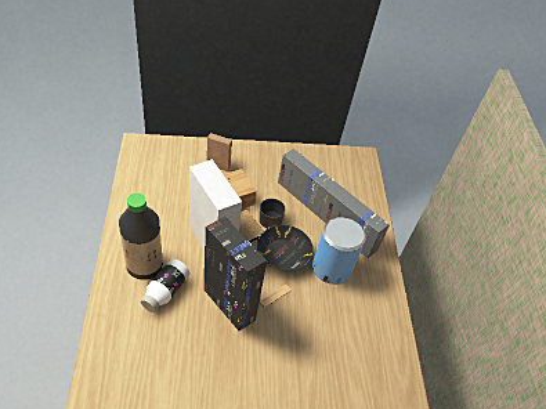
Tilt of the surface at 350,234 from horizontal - 0 deg
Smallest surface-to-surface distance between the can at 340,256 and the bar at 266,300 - 6 cm
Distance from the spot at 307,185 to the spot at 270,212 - 9 cm
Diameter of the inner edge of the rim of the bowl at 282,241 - 10 cm
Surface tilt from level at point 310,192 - 90 deg
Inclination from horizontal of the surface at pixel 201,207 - 90 deg
